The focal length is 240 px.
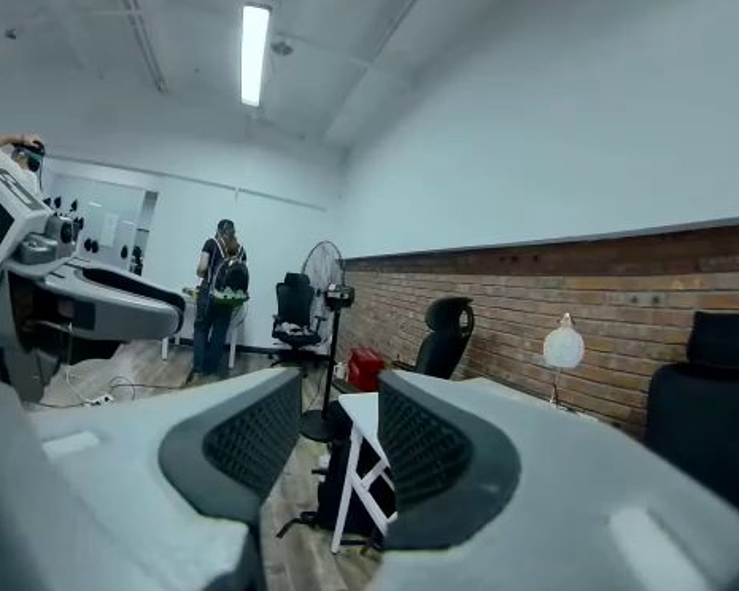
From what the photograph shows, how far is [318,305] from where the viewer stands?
3.105 m

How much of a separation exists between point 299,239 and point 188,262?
4.766ft

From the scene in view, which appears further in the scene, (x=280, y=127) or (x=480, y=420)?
(x=280, y=127)

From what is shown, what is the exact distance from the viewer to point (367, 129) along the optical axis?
251.7 centimetres

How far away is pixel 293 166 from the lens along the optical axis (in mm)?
2850

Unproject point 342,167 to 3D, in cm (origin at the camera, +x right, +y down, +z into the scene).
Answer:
(-36.7, -183.4, 314.6)

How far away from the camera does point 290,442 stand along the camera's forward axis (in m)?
0.096

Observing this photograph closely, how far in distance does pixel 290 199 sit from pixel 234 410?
3272 millimetres

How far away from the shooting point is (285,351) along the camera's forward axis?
10.030ft

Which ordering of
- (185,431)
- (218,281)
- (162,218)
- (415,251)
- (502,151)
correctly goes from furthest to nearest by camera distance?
(162,218), (218,281), (415,251), (502,151), (185,431)

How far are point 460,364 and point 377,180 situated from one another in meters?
1.819

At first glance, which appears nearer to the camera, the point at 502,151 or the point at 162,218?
the point at 502,151

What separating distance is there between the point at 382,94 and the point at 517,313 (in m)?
2.332

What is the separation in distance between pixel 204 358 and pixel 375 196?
230.0 centimetres

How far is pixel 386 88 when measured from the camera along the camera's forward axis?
1842 mm

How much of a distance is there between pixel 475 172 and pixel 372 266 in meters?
1.461

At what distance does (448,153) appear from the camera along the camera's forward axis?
1.359 m

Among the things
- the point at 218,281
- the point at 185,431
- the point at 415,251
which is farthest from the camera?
the point at 218,281

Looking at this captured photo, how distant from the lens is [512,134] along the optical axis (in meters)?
0.953

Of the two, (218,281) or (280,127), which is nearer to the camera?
(218,281)

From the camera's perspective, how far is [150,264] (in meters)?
2.207

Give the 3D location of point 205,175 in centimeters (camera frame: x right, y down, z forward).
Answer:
(-204.1, -145.3, 236.7)

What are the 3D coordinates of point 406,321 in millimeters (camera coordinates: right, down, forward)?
(286, 208, 1916)
